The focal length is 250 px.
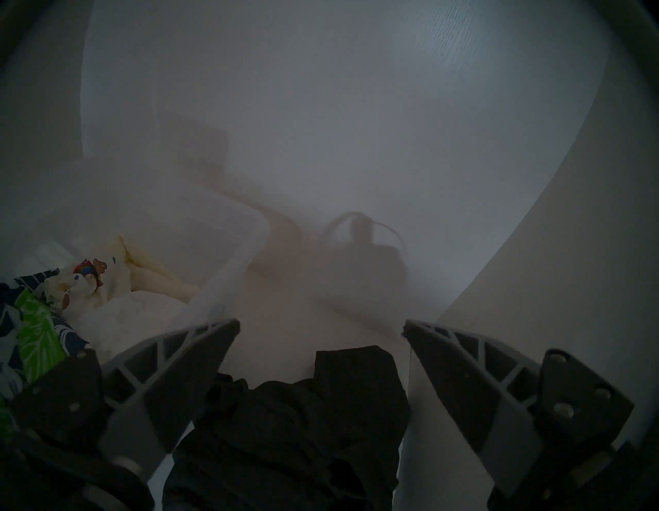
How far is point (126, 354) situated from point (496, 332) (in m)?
0.364

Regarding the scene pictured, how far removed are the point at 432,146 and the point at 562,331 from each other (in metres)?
0.264

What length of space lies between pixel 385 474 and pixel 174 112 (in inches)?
24.63

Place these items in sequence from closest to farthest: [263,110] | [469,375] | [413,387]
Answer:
1. [469,375]
2. [263,110]
3. [413,387]

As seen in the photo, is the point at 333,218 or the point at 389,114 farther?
the point at 333,218

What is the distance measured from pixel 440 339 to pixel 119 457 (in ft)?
0.325

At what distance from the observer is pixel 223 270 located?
23.0 cm

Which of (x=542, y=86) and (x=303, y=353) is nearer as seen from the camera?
(x=542, y=86)

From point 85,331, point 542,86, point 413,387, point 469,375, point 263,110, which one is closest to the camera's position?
point 469,375

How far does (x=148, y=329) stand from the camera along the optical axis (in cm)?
26.5

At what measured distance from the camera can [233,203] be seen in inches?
12.19

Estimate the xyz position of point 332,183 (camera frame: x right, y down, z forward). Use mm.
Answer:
(11, -110, 397)

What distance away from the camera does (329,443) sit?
227mm

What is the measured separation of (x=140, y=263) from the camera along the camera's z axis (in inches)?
14.07

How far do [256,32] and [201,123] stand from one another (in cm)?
17.8

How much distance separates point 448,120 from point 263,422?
41.6 centimetres

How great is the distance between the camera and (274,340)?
1.437 ft

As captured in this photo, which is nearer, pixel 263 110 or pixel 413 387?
pixel 263 110

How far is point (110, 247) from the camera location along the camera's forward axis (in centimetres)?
31.5

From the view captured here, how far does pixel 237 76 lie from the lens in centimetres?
35.2

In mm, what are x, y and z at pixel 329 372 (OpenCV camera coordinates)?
(5, 177, 360)

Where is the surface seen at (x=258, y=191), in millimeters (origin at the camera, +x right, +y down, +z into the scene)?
(-121, -109, 446)

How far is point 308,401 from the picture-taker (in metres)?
0.264
